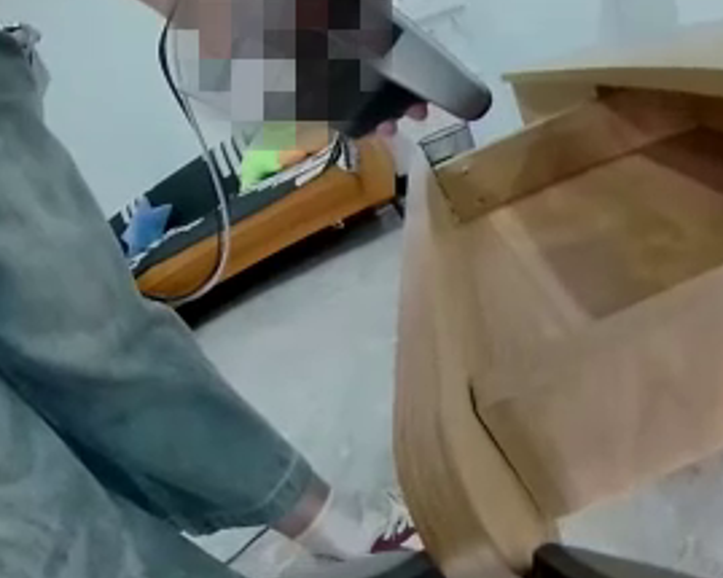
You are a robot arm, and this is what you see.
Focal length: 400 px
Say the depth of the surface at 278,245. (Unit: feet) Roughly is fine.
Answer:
The camera is 5 feet from the surface at 278,245.
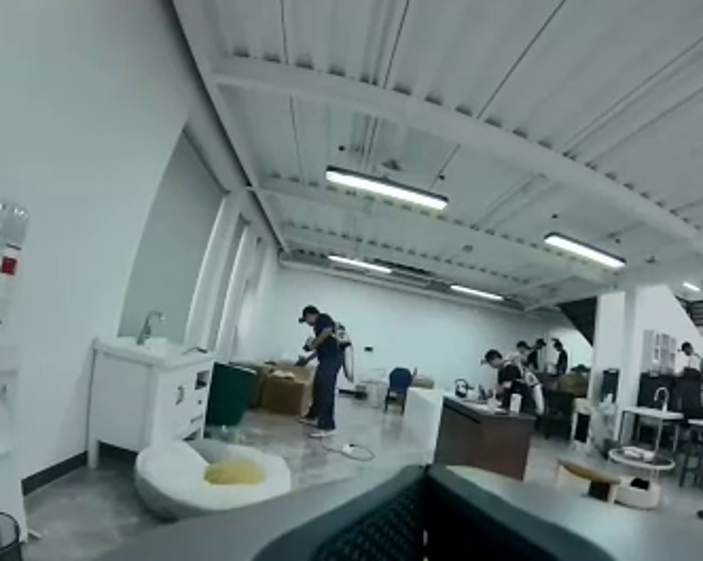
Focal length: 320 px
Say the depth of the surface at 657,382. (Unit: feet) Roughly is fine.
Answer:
The camera is 10 feet from the surface at 657,382.
